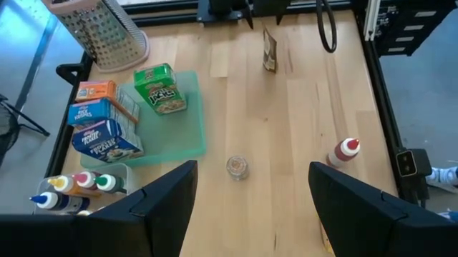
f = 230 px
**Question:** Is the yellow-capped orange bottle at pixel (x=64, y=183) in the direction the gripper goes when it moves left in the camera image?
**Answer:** yes

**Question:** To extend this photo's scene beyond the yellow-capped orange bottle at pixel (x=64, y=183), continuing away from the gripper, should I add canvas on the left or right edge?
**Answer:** left

